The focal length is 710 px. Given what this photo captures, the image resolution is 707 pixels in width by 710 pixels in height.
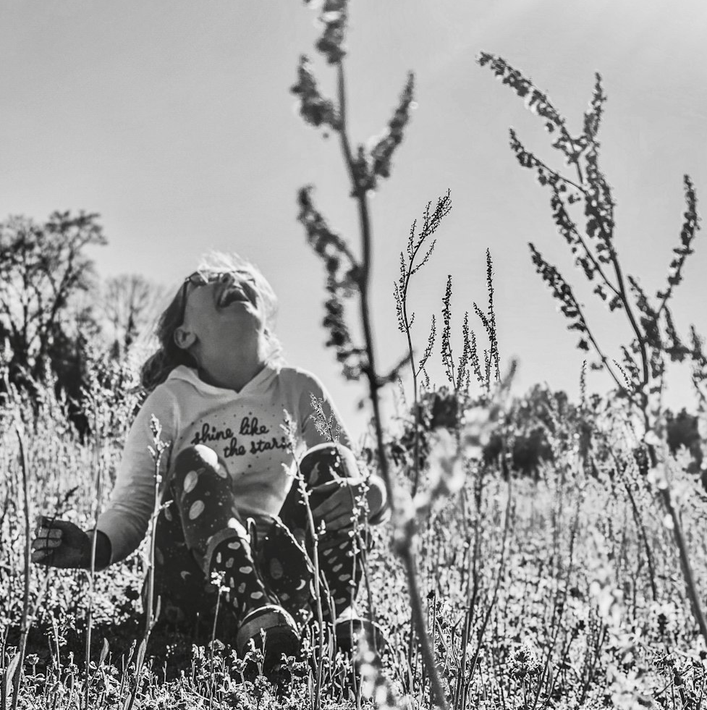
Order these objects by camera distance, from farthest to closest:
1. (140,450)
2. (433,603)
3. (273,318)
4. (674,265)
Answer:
(273,318), (140,450), (433,603), (674,265)

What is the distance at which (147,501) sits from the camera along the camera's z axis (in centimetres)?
288

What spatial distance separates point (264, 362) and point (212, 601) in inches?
45.1

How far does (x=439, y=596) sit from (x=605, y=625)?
54 centimetres

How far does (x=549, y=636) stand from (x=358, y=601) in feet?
2.35

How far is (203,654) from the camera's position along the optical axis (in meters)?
1.98

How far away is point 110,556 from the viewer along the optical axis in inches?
103

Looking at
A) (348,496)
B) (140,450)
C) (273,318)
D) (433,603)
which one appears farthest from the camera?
(273,318)

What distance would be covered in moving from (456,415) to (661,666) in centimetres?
120

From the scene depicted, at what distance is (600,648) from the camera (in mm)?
2206

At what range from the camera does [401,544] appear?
51 centimetres

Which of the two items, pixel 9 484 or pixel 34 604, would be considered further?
pixel 9 484

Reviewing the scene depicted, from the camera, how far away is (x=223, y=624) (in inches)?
99.8

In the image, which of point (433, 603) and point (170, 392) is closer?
point (433, 603)

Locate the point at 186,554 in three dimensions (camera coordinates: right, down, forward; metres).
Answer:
(-0.65, 0.78, 2.78)

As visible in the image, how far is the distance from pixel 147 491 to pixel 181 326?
0.89 meters

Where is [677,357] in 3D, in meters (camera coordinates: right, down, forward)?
(0.52, 0.00, 1.14)

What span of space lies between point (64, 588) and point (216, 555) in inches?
42.7

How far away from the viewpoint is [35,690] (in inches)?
71.1

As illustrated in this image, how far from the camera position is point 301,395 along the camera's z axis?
10.4ft

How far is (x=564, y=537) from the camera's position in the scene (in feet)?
12.9

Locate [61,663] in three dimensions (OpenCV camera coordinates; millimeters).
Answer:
(-898, 947, 2181)

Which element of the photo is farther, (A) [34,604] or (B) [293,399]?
(B) [293,399]
